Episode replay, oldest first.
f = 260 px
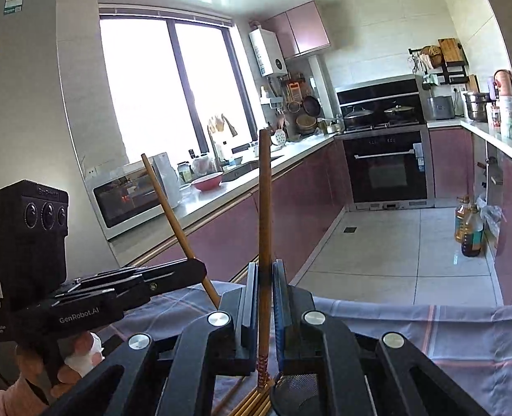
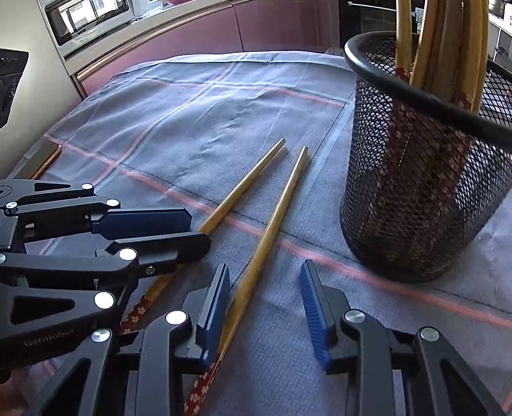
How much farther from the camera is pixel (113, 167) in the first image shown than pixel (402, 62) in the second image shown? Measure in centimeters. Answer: 115 cm
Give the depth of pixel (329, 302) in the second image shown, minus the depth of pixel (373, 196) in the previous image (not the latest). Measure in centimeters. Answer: -224 cm
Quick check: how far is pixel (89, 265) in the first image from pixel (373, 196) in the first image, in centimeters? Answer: 239 cm
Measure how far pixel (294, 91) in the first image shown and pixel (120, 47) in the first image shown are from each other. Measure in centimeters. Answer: 193 cm
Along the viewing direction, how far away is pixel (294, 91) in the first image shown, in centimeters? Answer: 266 cm
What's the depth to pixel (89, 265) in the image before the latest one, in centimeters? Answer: 56 cm
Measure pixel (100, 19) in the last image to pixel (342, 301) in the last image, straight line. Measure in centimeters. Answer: 99 cm
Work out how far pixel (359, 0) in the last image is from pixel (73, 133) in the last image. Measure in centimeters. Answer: 229 cm
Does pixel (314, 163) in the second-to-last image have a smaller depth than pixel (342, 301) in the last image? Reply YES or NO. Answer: NO
